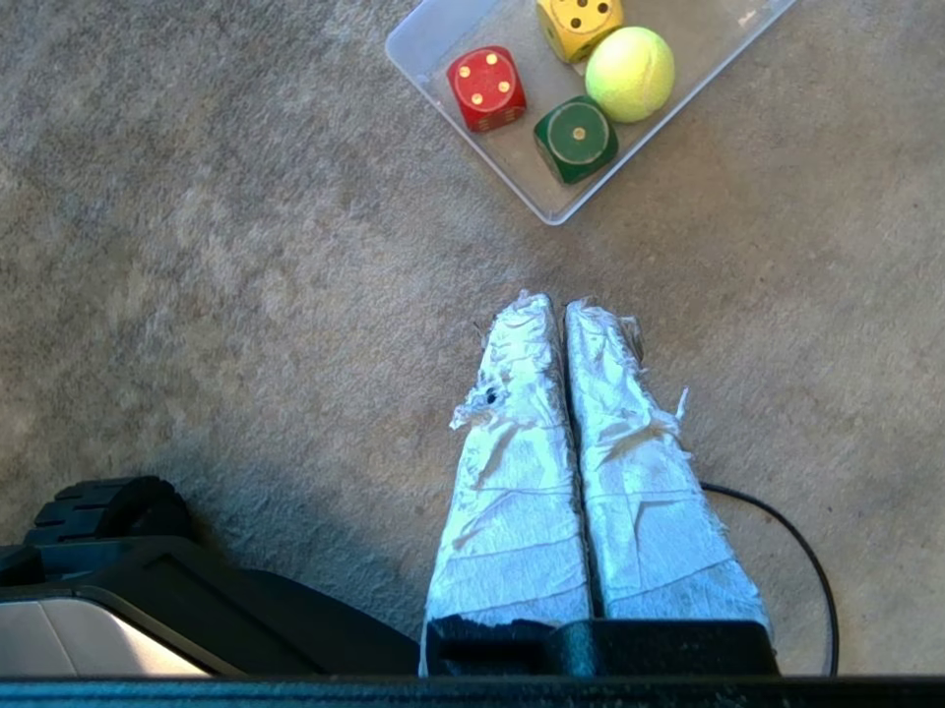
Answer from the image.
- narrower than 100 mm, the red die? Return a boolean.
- True
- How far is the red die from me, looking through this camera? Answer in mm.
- Approximately 468 mm.
